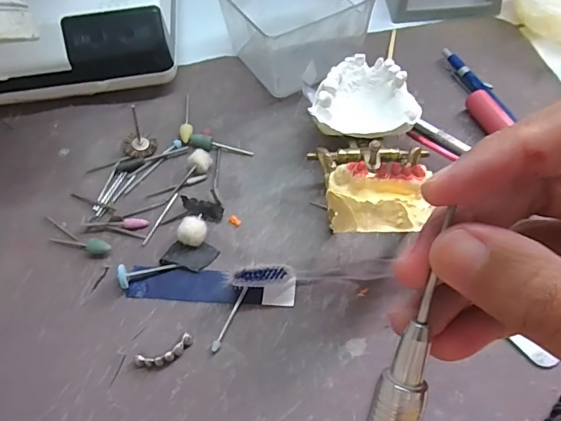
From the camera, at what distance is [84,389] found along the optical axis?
0.252 m

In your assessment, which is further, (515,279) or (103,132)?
(103,132)

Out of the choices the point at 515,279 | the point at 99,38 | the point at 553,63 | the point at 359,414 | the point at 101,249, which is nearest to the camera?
the point at 515,279

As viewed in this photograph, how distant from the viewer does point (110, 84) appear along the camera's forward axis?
1.198ft

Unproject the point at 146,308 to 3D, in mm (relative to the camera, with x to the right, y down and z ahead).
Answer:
(-81, 59, 276)

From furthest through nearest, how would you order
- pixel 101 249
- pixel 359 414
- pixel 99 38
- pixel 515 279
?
pixel 99 38 → pixel 101 249 → pixel 359 414 → pixel 515 279

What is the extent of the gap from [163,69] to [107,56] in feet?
0.137

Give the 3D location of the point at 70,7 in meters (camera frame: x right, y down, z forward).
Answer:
(-0.158, -0.153, 0.342)

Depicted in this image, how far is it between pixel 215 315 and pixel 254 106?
0.574 feet

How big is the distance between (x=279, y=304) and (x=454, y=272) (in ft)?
0.554

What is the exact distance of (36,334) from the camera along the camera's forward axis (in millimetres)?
273

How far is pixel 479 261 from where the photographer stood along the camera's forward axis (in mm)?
112

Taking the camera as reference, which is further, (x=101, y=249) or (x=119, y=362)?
(x=101, y=249)

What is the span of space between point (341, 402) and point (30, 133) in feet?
1.002

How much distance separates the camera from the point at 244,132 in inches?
13.92

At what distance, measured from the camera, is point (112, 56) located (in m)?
0.344

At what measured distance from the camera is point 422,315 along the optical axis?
12.5 centimetres

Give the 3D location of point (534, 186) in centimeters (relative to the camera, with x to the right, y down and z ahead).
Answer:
(6.9, -0.6, 12.4)

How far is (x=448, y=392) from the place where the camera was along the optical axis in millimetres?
241

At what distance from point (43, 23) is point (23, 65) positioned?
3.5 centimetres

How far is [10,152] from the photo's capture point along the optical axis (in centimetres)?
35.0

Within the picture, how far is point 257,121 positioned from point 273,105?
0.81 inches
